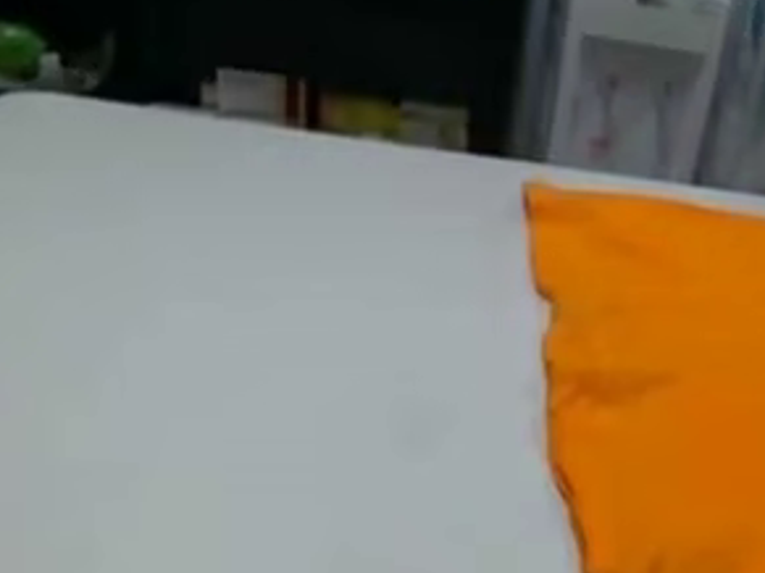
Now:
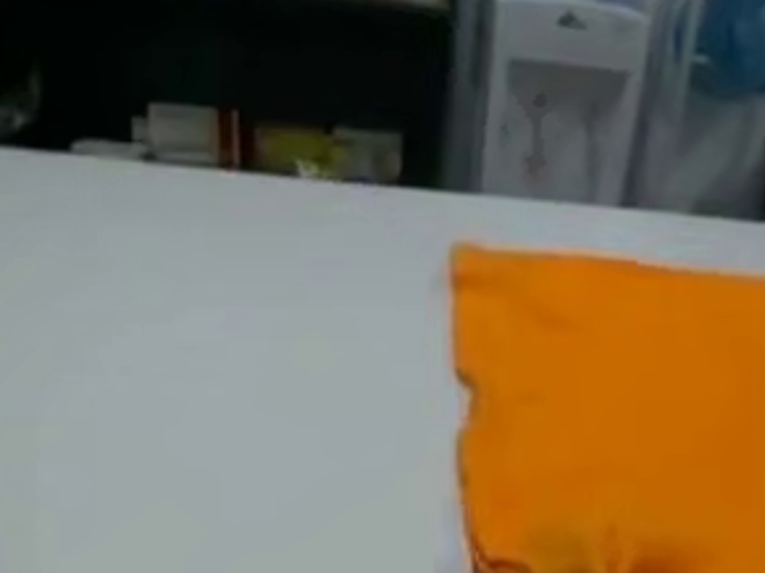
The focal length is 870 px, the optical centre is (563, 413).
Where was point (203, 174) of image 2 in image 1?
[273, 132]
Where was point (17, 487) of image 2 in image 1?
[63, 447]
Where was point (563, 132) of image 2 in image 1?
[635, 114]
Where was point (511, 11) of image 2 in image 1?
out of view
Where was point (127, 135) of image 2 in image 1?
[196, 99]
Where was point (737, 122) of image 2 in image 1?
out of view
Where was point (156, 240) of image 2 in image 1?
[222, 195]
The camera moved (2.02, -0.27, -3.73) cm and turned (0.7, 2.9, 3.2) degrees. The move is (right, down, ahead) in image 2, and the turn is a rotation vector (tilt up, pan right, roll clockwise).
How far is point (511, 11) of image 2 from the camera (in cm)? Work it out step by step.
Match in image 1: out of view, so can't triangulate
Depth by eye ≈ 152.8 cm
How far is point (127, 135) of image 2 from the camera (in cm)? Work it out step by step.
Match in image 1: (196, 99)
Lens distortion: small
With the camera's turn undone = (196, 99) rotated by (-0.7, -2.9, -3.2) degrees = (127, 126)
Disparity in y = 126 - 135 = -9 px, too small to triangulate
Depth by eye ≈ 183.2 cm
